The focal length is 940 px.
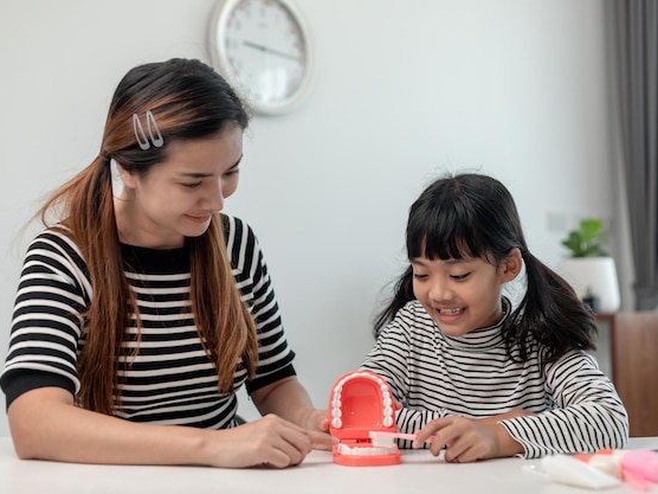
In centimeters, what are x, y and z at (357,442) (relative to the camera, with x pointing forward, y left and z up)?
(135, -4, -28)

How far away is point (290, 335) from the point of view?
344cm

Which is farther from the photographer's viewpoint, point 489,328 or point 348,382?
point 489,328

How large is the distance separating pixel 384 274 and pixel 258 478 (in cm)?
256

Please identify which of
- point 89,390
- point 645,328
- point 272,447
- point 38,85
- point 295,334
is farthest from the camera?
point 645,328

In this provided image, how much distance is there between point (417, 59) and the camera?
12.7ft

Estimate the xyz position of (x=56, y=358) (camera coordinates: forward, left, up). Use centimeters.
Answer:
(142, 41, -17)

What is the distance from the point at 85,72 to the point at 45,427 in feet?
6.03

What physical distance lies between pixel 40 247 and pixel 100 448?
1.33 feet

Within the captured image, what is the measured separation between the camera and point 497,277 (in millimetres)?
1677

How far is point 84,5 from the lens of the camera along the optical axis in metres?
2.95

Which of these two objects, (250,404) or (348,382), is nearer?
(348,382)

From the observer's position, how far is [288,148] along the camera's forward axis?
11.3ft

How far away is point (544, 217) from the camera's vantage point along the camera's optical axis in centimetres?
441

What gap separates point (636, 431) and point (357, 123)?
1853 millimetres

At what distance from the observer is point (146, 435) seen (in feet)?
4.22

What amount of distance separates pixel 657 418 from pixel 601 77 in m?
1.73

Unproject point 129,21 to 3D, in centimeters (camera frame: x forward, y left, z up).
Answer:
(305, 65, 73)

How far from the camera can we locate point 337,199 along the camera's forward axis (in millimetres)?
3596

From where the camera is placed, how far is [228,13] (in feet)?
10.7

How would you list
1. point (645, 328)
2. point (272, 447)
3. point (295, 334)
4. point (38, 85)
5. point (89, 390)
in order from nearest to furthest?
point (272, 447) → point (89, 390) → point (38, 85) → point (295, 334) → point (645, 328)

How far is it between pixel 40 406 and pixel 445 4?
10.1 feet
